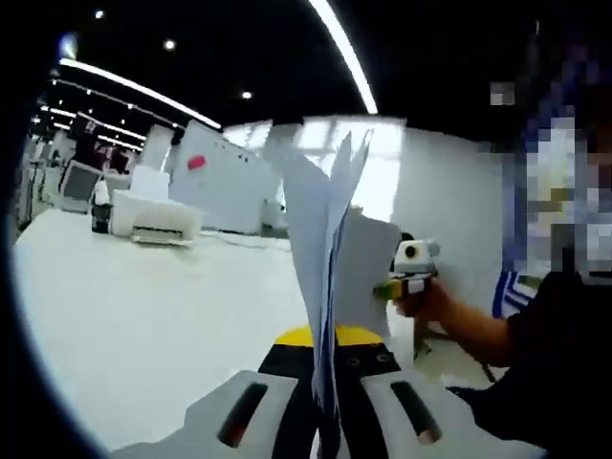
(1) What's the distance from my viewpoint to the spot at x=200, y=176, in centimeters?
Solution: 100.0 centimeters
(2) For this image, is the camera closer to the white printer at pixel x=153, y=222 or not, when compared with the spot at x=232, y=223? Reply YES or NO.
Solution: YES
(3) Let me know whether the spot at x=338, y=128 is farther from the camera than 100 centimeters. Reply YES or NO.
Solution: YES
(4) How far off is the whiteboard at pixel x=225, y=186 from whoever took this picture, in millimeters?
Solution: 1204 millimeters
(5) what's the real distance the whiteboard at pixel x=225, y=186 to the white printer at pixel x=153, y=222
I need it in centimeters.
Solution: 69.4 centimeters
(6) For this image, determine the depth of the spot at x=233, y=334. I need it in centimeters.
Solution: 27.4 centimeters
